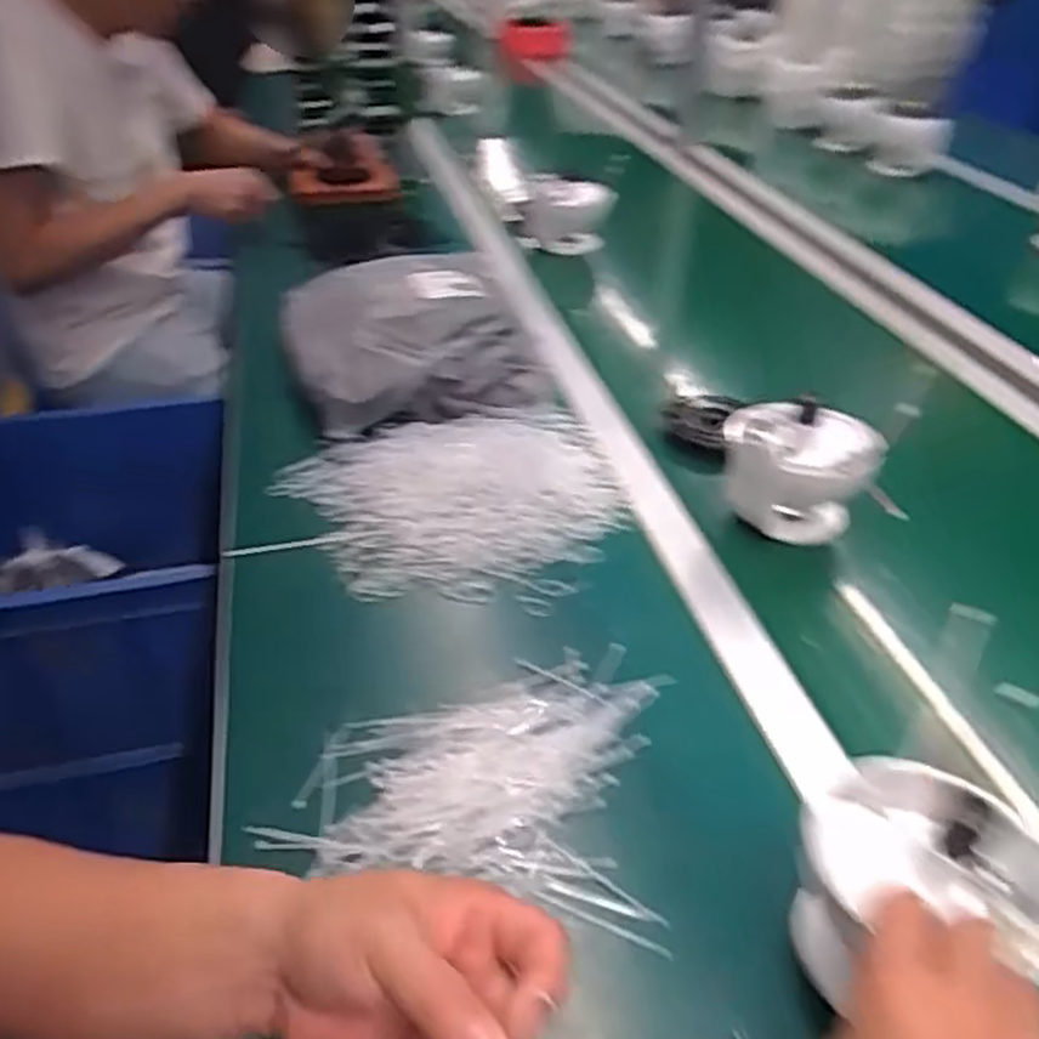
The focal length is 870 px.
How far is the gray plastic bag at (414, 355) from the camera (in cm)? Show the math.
Endpoints: (289, 365), (518, 323)
True size ≈ 25.5 cm
Size in pixels = √((518 - 289)² + (365 - 323)²) = 233 px
Distance from the camera = focal length · true size / size in pixels = 870 · 25.5 / 233 = 95.2 cm
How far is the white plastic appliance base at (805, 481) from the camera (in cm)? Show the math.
Endpoints: (724, 448), (888, 448)
True size ≈ 14.1 cm
Size in pixels = 888 - 724 = 164 px
Distance from the camera = focal length · true size / size in pixels = 870 · 14.1 / 164 = 74.8 cm
